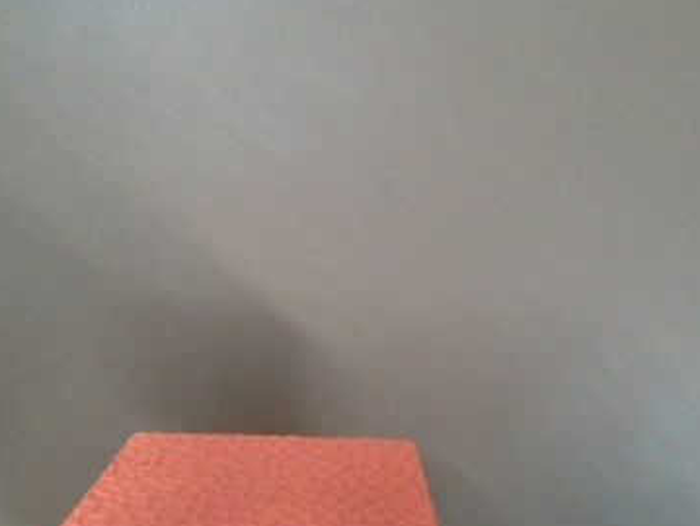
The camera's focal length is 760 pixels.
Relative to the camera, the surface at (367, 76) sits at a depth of 0.19 m.
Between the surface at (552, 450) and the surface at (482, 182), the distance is 0.07 m.
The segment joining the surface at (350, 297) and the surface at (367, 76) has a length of 0.05 m.
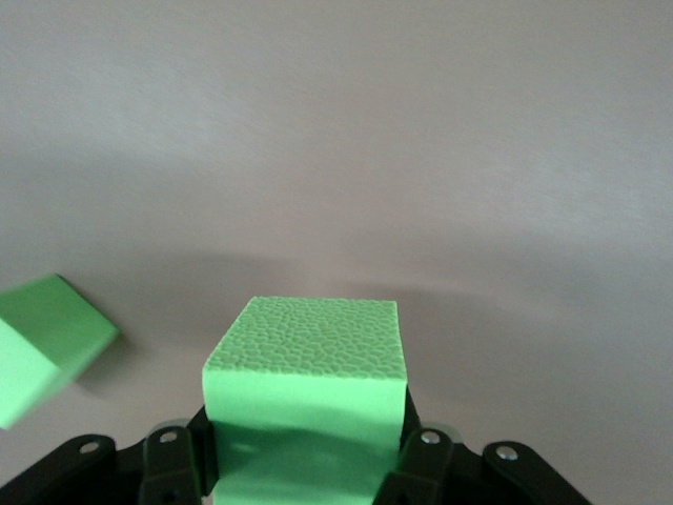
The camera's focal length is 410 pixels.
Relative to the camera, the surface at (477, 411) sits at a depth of 0.30 m.
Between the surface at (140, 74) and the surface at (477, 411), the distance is 0.33 m.
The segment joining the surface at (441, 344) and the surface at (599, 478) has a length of 0.17 m.
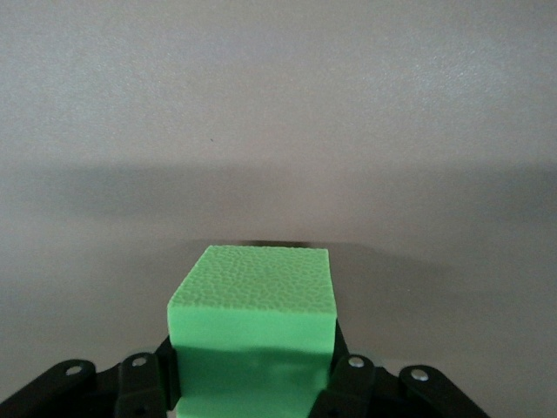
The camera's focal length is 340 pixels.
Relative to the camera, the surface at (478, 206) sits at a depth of 0.18 m.
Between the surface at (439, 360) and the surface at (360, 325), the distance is 0.05 m.
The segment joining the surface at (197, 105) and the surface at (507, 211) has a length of 0.17 m.
